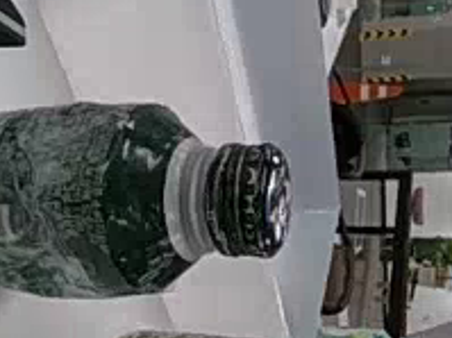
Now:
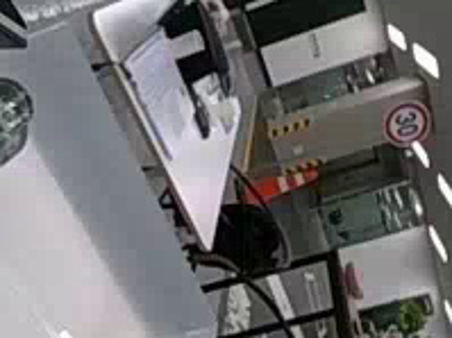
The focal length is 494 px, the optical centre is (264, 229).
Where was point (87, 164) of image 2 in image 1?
[272, 29]
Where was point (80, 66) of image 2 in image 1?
out of view
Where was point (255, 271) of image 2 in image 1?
hidden
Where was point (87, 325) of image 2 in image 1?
hidden
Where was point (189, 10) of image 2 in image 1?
out of view
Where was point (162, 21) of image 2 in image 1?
out of view
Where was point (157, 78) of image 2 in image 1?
out of view
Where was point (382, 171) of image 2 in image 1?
out of view
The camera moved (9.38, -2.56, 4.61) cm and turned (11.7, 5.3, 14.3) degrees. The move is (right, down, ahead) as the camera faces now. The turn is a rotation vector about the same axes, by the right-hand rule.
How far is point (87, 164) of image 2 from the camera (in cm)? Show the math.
Match in image 1: (272, 29)
Lens distortion: small
Without the rotation = (272, 29) rotated by (-11.7, -5.3, -14.3) degrees = (192, 146)
Parallax in x = 192 − 87 = 105 px
Pixels from centre = 192 − 264 = -72 px
Depth = (focal length × move right − pixels from centre × move ahead) / parallax = (494 × 9.38 − (-72) × 4.61) / 105 = (4633.72 − (-331.92)) / 105 = 4965.64 / 105 = 47.3 cm
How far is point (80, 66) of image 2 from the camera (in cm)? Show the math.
Match in image 1: out of view, so can't triangulate
Estimated depth ≈ 41.5 cm
